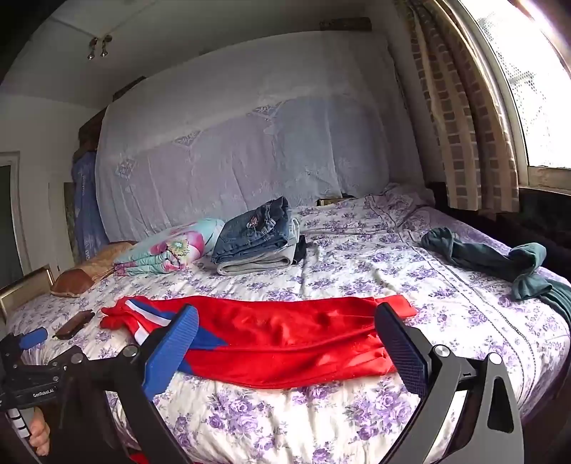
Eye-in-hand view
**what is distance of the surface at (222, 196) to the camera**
about 1071mm

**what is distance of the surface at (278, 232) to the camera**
about 609mm

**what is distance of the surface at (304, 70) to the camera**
about 874mm

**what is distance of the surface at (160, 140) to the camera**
about 992mm

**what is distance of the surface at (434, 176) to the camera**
about 848mm

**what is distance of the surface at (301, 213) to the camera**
about 952mm

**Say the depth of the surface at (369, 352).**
about 227mm

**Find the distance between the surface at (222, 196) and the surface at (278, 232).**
about 593mm

